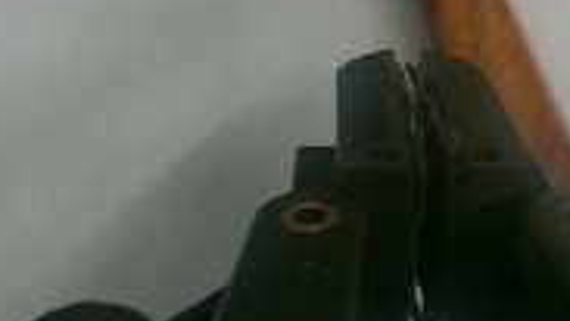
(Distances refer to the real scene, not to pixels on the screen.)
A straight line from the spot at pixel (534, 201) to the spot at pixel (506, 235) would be 0.2 in long.
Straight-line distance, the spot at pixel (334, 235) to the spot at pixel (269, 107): 3.3 in.
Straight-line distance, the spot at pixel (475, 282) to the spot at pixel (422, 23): 3.5 in.
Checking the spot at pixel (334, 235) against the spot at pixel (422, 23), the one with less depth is the spot at pixel (334, 235).
